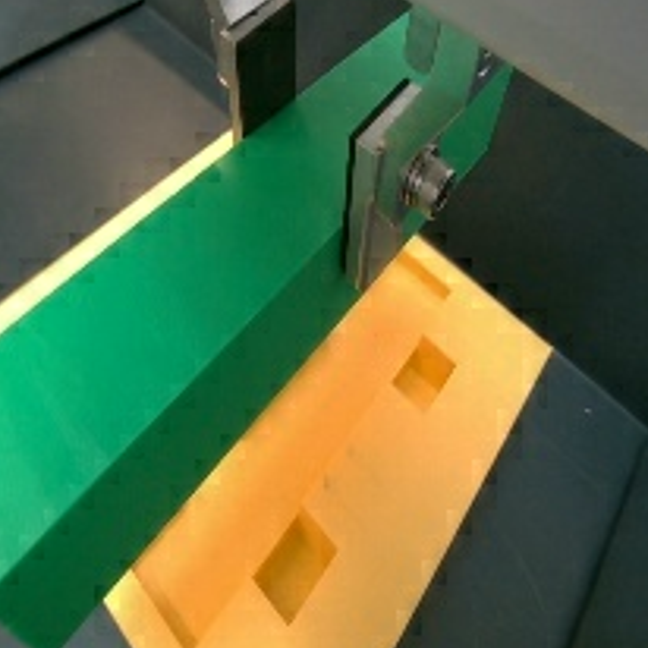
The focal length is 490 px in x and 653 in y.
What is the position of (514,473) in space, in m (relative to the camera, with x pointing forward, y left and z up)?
(0.307, -0.115, -0.068)

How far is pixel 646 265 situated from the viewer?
29.6cm

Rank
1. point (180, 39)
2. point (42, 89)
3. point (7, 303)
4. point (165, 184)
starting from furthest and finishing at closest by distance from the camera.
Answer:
1. point (180, 39)
2. point (42, 89)
3. point (165, 184)
4. point (7, 303)

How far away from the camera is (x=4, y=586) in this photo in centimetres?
8.1

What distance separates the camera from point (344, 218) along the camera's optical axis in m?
0.125

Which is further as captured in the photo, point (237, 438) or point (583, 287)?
point (583, 287)

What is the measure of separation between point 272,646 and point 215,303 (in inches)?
5.16

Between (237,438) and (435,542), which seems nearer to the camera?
(237,438)

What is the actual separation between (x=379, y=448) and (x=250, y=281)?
14.4 cm

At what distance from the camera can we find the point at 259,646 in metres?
0.195

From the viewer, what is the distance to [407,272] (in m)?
0.310

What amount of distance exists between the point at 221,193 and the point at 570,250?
0.265 meters

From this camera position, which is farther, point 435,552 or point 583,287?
point 583,287

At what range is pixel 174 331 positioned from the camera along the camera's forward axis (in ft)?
0.345

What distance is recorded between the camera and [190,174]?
312 millimetres

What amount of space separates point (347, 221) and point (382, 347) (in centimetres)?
16.1

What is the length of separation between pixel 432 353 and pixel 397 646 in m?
0.115

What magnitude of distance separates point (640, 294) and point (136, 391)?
0.307 meters

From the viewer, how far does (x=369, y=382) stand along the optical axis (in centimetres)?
27.0

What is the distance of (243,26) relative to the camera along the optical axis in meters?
0.127

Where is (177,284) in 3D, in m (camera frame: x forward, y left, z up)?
(0.112, 0.034, 0.007)

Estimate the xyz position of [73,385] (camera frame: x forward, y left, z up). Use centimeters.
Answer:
(9.7, 5.1, -0.9)

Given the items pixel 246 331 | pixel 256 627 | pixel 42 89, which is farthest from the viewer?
pixel 42 89
